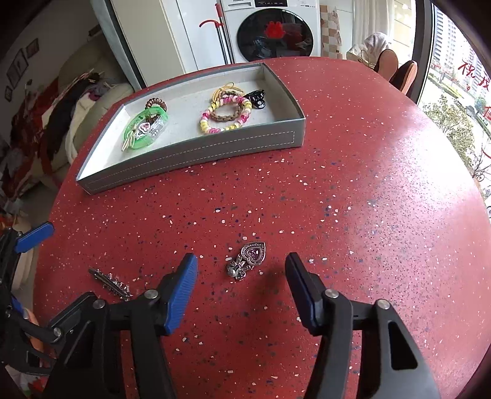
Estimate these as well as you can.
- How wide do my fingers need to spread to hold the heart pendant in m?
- 0.015 meters.
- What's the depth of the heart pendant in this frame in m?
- 0.132 meters.
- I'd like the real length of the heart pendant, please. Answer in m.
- 0.035 meters.
